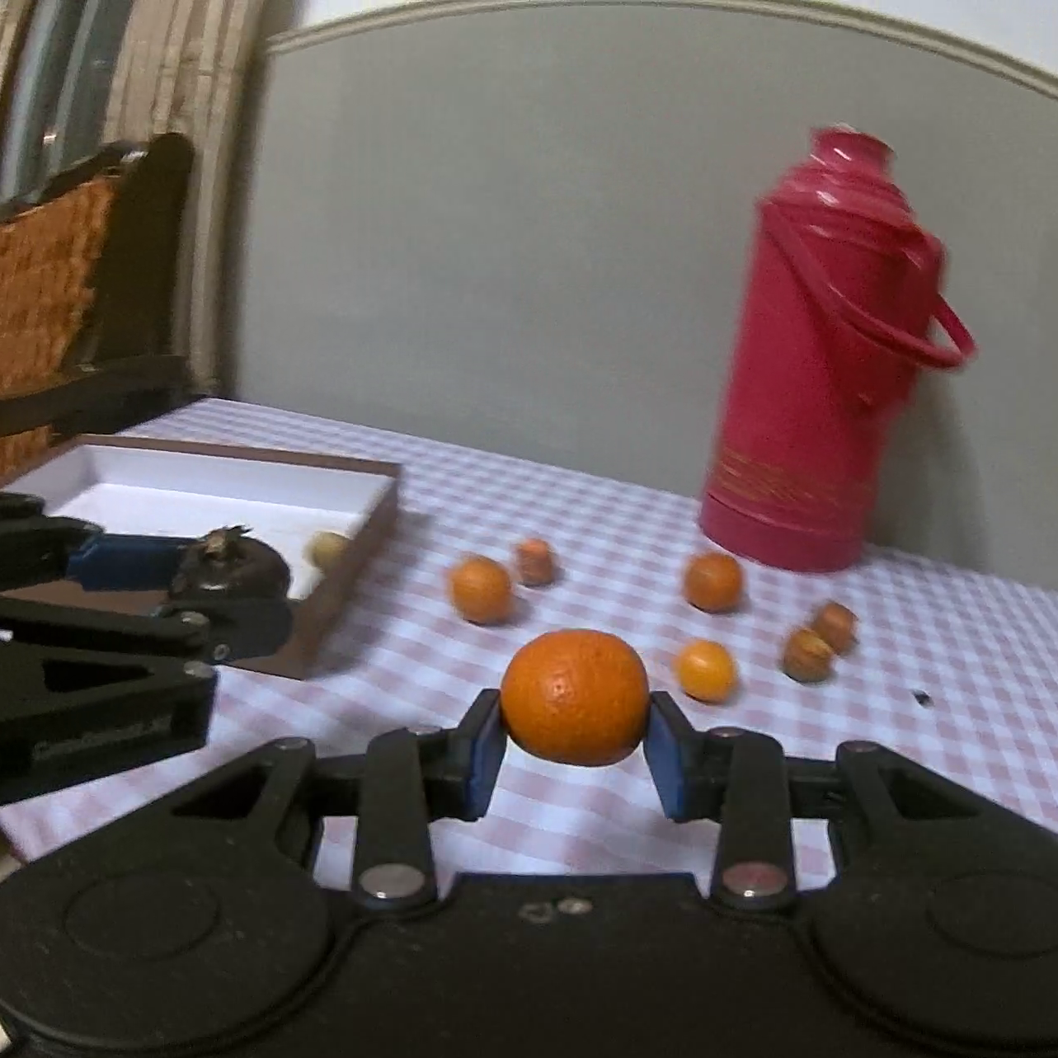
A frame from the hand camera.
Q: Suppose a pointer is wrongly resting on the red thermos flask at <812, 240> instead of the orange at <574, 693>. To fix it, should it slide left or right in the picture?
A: Left.
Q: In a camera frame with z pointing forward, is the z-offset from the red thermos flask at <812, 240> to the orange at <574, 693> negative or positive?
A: Negative.
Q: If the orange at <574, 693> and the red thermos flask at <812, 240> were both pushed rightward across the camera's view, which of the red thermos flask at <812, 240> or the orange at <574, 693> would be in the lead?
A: The red thermos flask.
